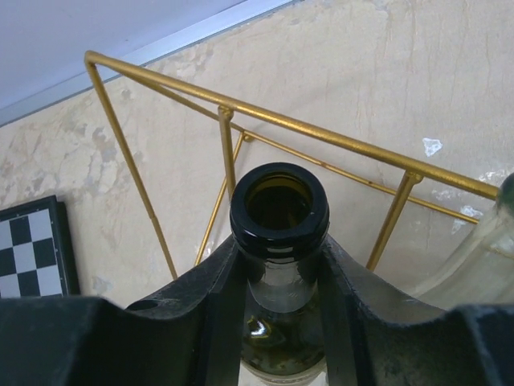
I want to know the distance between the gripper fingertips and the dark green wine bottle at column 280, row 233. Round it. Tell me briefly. approx 5 cm
